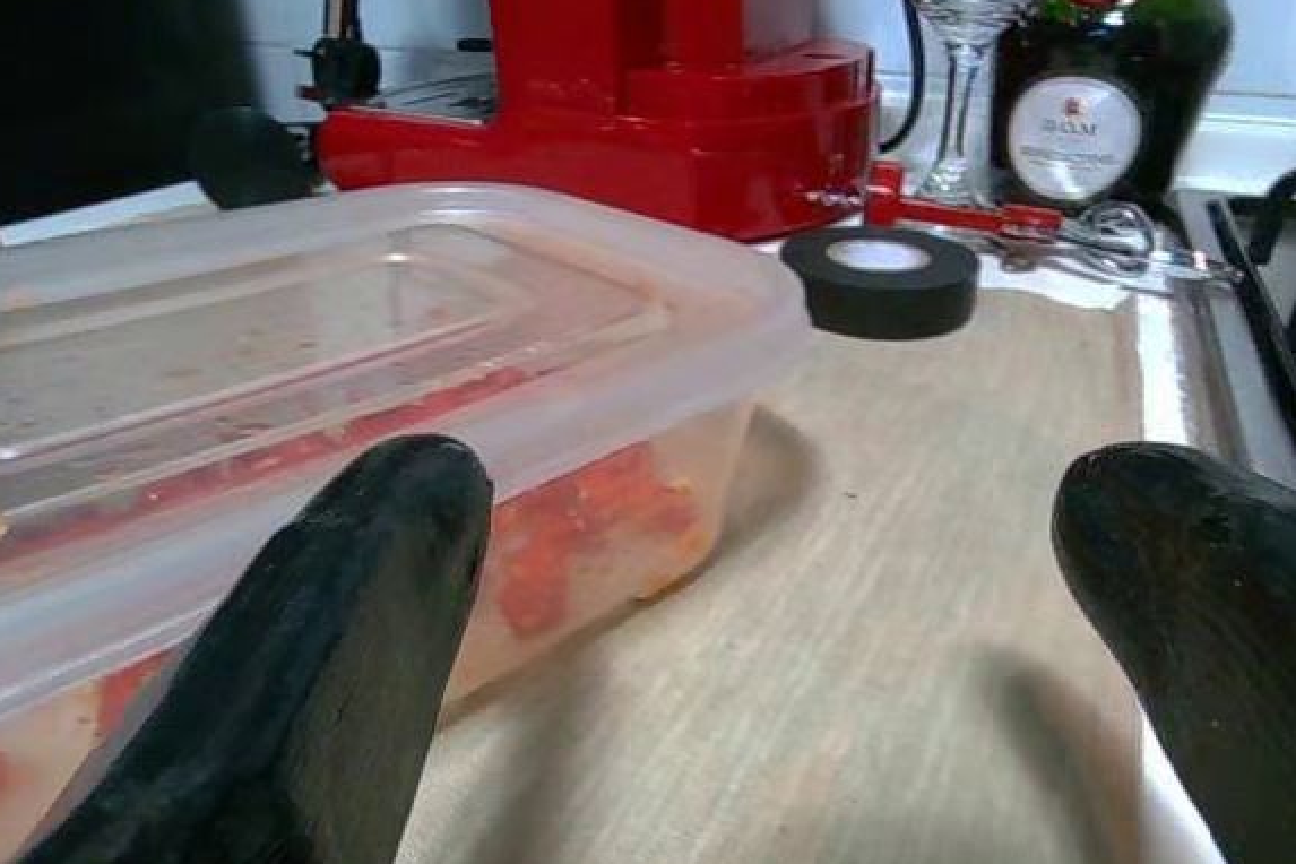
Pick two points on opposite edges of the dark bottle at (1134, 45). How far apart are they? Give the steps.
Actual size: about 9.3 cm
Endpoints: (1004, 34), (1227, 54)
Size in the image = sqrt((1227 - 1004)^2 + (54 - 34)^2) = 224 px
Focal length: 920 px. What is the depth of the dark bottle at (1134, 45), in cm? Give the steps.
Distance from the camera = focal length * actual size / size in the image = 920 * 9.3 / 224 = 38.2 cm
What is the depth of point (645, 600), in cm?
17.7
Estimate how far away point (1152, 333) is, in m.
0.300
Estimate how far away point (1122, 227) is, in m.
0.379
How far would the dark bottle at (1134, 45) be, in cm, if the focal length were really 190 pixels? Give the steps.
Distance from the camera = focal length * actual size / size in the image = 190 * 9.3 / 224 = 7.9 cm
